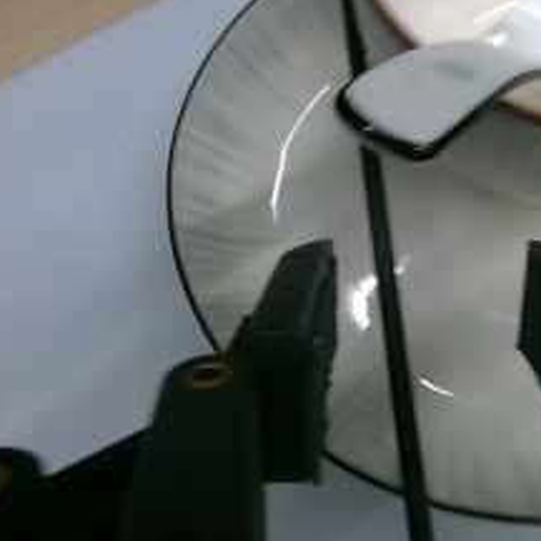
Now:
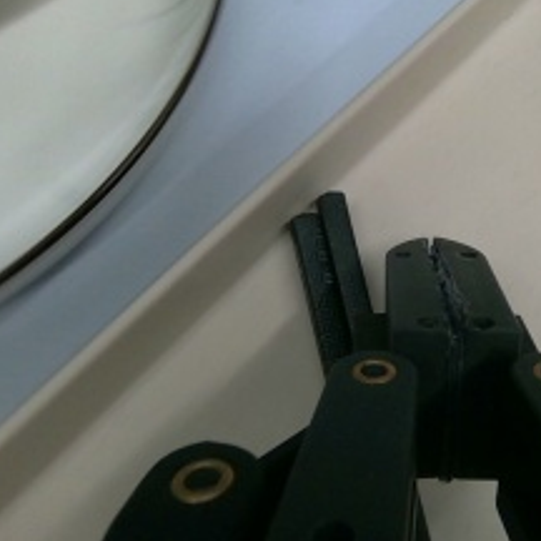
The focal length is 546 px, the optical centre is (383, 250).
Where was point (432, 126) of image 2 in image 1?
out of view
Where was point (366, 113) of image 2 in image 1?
out of view
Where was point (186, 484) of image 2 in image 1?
on the gripper
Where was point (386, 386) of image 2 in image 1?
on the gripper
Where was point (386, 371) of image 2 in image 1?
on the gripper
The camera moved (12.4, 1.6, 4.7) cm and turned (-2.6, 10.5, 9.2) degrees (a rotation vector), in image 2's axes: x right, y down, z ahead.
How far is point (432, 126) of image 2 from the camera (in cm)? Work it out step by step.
Same point in image 1: out of view, so can't triangulate
Estimated depth: about 13.4 cm
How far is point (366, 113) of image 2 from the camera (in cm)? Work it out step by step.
Same point in image 1: out of view, so can't triangulate
Estimated depth: about 12.6 cm
